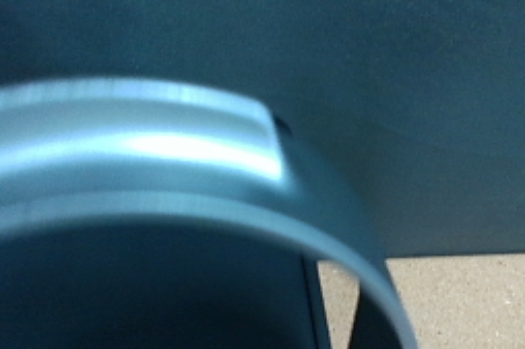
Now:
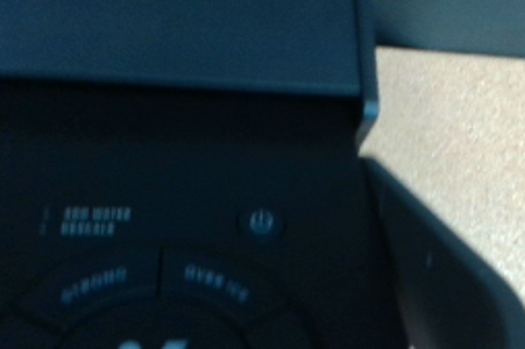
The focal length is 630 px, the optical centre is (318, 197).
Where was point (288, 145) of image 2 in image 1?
out of view
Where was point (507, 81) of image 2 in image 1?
[465, 278]
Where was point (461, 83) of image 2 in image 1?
[423, 286]
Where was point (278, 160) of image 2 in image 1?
out of view
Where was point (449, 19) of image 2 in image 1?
[402, 233]
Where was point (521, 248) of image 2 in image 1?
out of view
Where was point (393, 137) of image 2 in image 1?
out of view
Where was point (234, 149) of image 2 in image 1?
out of view
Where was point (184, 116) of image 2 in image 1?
out of view
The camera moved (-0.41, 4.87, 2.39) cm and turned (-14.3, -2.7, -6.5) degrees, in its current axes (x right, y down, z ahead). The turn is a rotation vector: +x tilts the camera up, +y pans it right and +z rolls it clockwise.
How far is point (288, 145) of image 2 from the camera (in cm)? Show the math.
Same point in image 1: out of view, so can't triangulate
Estimated depth ≈ 17.5 cm
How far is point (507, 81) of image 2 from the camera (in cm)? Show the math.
Same point in image 1: (465, 278)
Lens distortion: small
Corrected for the turn = (465, 278) rotated by (14.3, 2.7, 6.5) degrees = (495, 138)
Parallax in y = 138 - 81 = 57 px
Pixels from centre = 138 - 197 = -59 px
Depth = (focal length · move down - pixels from centre · move ahead) / parallax = (630 · 4.87 - (-59) · 2.39) / 57 = (3068.1 - (-141.01)) / 57 = 3209.11 / 57 = 56.3 cm
